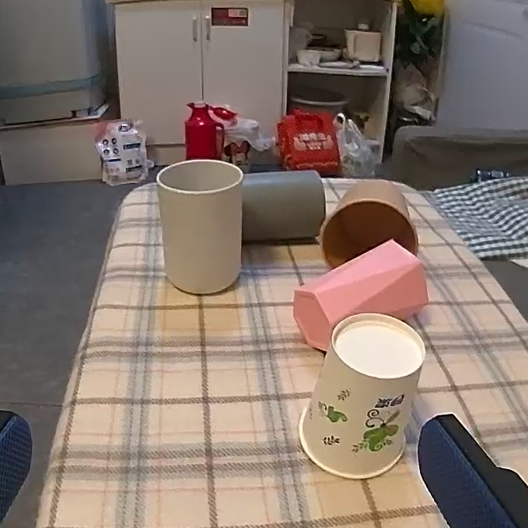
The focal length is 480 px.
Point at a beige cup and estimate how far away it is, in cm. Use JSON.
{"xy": [200, 194], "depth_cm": 36.2}
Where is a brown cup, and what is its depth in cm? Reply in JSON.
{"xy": [354, 236], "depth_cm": 46.0}
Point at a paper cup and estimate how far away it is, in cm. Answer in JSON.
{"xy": [354, 421], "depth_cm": 24.6}
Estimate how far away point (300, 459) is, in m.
0.28
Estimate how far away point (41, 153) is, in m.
1.92
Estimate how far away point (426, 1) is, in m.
1.74
